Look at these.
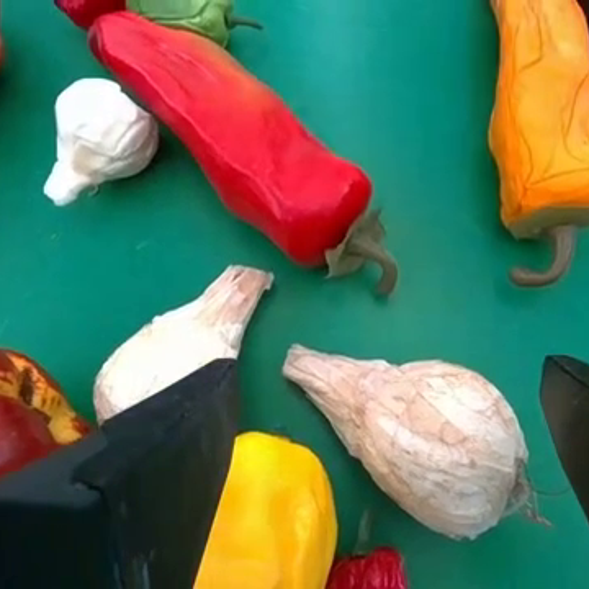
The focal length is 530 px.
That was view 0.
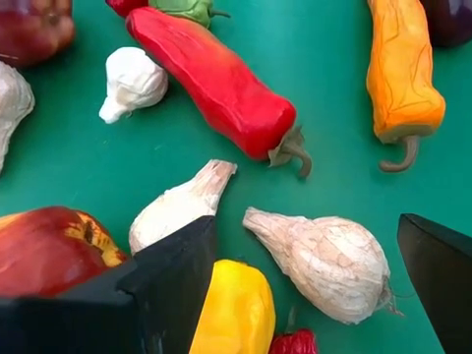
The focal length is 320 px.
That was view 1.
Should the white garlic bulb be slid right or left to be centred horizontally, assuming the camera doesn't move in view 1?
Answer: left
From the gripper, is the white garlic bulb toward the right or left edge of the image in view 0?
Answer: right
